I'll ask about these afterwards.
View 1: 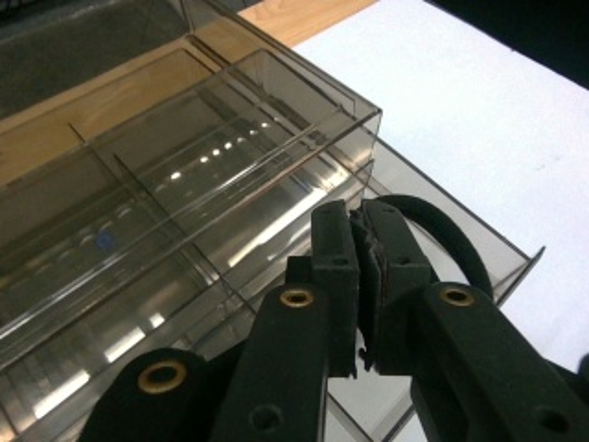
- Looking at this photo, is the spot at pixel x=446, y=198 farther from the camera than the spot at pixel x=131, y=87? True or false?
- true
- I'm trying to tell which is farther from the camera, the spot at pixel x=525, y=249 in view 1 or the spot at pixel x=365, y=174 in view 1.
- the spot at pixel x=525, y=249 in view 1
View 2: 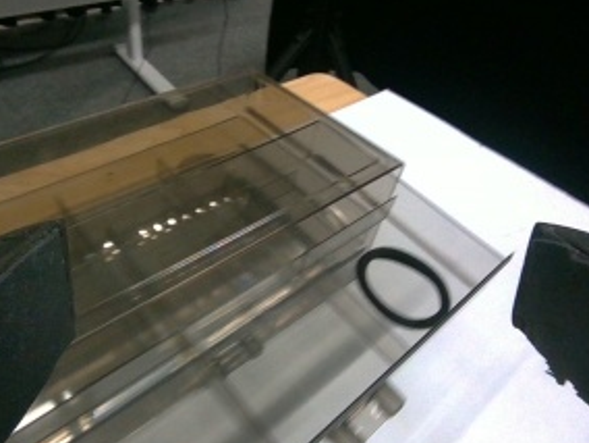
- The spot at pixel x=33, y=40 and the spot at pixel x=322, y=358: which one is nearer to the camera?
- the spot at pixel x=322, y=358
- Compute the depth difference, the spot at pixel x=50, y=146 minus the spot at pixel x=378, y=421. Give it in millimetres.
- 60 mm
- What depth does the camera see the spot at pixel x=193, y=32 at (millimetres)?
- 2106 mm
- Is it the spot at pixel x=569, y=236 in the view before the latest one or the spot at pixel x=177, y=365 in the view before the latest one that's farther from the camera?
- the spot at pixel x=569, y=236 in the view before the latest one
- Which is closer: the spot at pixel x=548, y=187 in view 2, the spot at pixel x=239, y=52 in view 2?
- the spot at pixel x=548, y=187 in view 2
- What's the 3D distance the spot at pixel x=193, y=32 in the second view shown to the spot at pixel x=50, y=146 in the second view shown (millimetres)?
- 2089 mm
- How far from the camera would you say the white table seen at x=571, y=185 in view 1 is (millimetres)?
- 258 mm
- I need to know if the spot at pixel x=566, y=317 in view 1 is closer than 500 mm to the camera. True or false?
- true
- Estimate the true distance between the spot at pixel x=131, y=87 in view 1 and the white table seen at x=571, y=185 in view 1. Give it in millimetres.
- 277 mm
